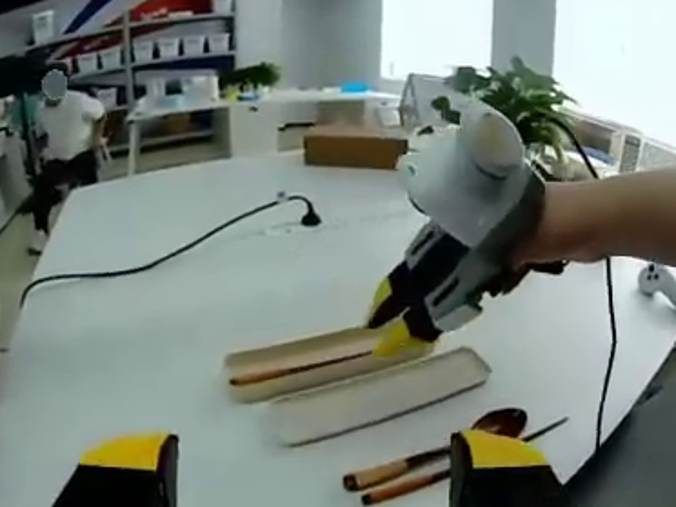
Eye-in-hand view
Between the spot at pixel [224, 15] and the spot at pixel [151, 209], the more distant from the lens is the spot at pixel [224, 15].
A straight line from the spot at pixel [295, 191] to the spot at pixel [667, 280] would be 0.78 m long.
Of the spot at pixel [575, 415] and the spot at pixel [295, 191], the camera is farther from the spot at pixel [295, 191].
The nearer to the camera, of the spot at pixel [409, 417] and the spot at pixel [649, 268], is the spot at pixel [409, 417].
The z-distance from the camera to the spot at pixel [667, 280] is 0.47 m.
